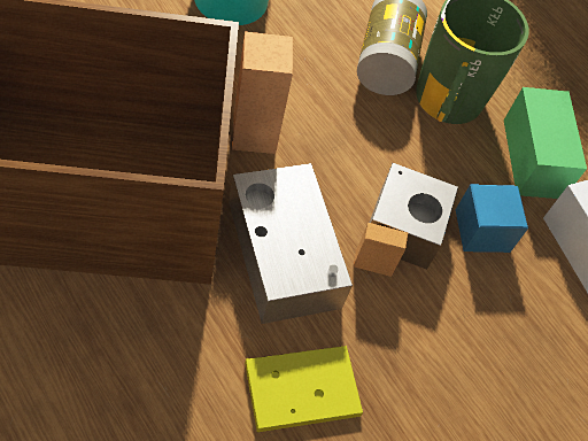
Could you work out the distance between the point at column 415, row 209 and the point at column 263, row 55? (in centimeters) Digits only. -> 20.1
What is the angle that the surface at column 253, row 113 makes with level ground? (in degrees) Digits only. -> 90
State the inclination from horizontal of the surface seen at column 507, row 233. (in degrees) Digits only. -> 89
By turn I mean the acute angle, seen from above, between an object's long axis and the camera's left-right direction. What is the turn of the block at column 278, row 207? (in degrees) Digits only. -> 75
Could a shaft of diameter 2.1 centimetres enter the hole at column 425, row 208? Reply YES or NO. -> YES
